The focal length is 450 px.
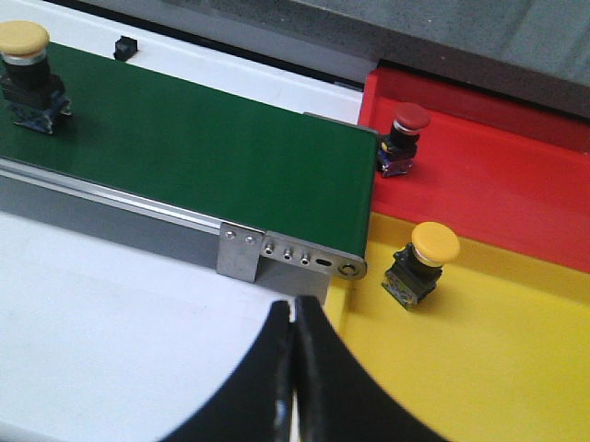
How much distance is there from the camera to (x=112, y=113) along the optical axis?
1.272ft

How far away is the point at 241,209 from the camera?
1.135ft

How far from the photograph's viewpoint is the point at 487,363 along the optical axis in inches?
14.72

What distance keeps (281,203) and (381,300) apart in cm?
12.7

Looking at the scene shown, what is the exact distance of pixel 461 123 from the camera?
0.586m

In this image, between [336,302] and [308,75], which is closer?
[336,302]

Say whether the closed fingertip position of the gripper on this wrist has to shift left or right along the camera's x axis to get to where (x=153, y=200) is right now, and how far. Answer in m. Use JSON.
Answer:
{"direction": "left", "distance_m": 0.106}

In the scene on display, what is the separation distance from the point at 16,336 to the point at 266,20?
0.428 metres

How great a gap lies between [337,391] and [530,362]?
37.6cm

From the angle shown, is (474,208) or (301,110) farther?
(301,110)

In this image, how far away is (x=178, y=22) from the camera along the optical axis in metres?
0.593

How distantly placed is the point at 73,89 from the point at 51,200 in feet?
0.325

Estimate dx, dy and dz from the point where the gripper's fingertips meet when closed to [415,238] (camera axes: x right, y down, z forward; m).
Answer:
(0.092, -0.010, 0.234)

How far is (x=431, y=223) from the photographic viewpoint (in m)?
0.362

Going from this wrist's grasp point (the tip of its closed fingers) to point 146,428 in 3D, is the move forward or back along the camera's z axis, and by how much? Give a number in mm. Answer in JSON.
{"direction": "forward", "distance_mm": 185}

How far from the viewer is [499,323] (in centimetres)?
40.1

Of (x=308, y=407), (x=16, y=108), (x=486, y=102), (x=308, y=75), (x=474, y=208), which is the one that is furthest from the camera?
(x=308, y=75)

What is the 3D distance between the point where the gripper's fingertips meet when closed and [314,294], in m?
0.279

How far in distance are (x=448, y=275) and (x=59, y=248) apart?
0.343 meters

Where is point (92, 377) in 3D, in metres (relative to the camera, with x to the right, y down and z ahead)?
(-0.138, 0.115, 0.316)

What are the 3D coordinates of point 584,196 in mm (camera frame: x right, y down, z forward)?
(340, -16, 534)

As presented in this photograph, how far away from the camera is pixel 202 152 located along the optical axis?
378 millimetres

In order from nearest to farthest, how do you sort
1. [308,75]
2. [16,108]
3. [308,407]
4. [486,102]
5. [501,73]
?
1. [308,407]
2. [16,108]
3. [501,73]
4. [486,102]
5. [308,75]

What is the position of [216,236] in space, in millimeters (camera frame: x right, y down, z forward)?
(-69, 23, 411)

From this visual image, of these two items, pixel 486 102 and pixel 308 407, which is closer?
pixel 308 407

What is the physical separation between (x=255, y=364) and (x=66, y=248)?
1.137 ft

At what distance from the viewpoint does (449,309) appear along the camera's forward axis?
40.2cm
